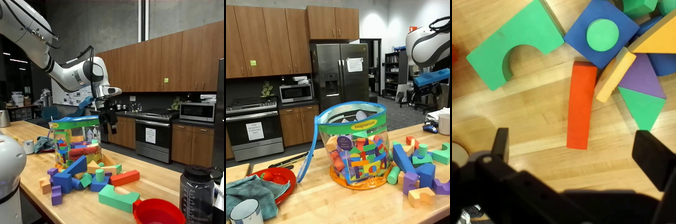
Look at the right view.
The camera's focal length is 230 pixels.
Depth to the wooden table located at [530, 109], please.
~44cm
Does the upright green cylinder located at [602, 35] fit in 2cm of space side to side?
Nope
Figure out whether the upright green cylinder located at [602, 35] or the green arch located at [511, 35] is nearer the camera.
The upright green cylinder
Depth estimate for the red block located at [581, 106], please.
~38cm
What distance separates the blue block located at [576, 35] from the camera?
~33cm
